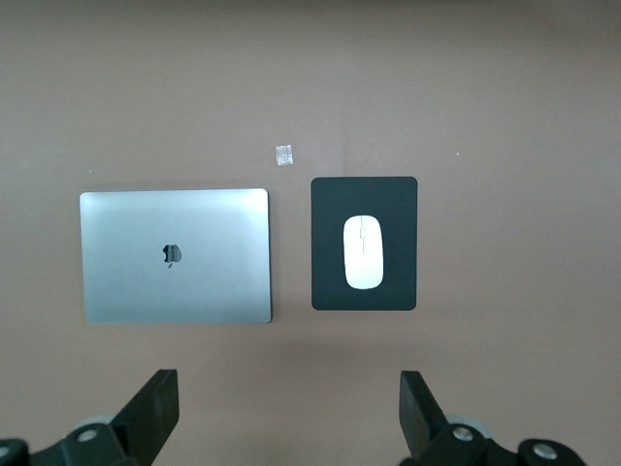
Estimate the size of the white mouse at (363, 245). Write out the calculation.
Physical span ≈ 11.2 cm
Edge pixels: (363, 216), (363, 288)
Span in pixels = 288 - 216 = 72 px
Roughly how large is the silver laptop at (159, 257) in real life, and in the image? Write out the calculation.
Physical span ≈ 30.3 cm
Edge pixels: (83, 259), (269, 255)
Span in pixels = √((269 - 83)² + (259 - 255)²) = 186 px
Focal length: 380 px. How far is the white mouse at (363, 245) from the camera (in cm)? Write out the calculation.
Distance from the camera = focal length · physical span / span in pixels = 380 · 11.2 / 72 = 59.1 cm
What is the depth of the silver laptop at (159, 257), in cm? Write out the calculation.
Distance from the camera = focal length · physical span / span in pixels = 380 · 30.3 / 186 = 61.9 cm
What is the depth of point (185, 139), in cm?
59.0
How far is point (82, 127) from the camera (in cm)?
59.8
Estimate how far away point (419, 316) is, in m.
0.586
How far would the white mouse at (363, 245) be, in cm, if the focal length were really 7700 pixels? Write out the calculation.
Distance from the camera = focal length · physical span / span in pixels = 7700 · 11.2 / 72 = 1197.8 cm
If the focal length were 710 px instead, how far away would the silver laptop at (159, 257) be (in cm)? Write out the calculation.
Distance from the camera = focal length · physical span / span in pixels = 710 · 30.3 / 186 = 115.7 cm
